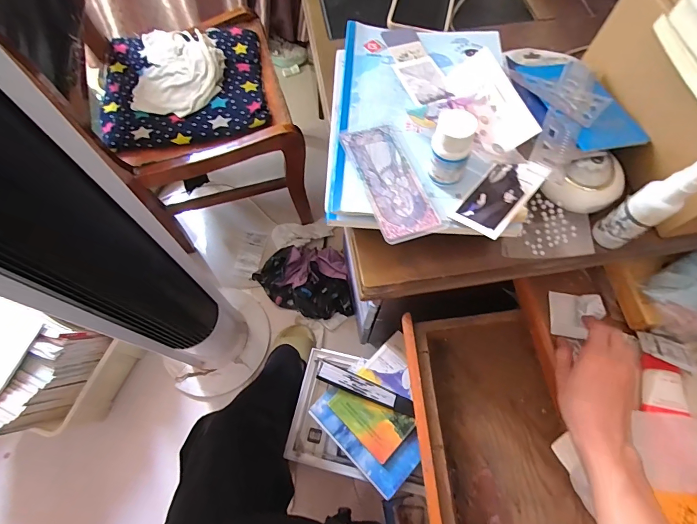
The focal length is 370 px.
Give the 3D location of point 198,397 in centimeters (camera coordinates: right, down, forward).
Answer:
(-41.7, 37.6, 102.5)

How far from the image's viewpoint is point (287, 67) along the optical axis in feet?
5.075

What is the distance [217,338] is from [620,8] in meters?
1.013

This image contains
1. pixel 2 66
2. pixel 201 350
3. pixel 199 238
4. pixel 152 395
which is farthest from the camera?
pixel 199 238

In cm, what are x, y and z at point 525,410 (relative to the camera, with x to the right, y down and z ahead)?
(28.9, 24.2, 60.5)

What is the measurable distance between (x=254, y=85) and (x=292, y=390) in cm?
73.1

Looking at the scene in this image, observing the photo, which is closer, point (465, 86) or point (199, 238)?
point (465, 86)

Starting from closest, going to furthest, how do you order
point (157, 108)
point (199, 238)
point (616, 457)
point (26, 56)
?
point (616, 457) → point (26, 56) → point (157, 108) → point (199, 238)

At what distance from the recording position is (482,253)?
37.2cm

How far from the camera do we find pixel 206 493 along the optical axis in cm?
45.0

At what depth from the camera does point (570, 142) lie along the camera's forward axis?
35.0 cm

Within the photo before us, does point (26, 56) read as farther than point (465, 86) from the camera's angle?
Yes

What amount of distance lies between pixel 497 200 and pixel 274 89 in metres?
0.772

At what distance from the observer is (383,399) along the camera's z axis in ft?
2.339

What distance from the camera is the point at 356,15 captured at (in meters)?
0.528

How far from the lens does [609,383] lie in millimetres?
373

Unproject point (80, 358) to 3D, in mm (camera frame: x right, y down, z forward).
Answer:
(-604, 218, 836)

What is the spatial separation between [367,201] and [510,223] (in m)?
0.126

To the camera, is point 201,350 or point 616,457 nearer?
point 616,457

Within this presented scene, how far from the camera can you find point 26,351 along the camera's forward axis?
77.4 cm

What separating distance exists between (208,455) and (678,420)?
56.9 cm

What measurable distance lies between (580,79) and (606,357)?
300 mm

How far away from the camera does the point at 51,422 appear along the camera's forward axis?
81.4cm
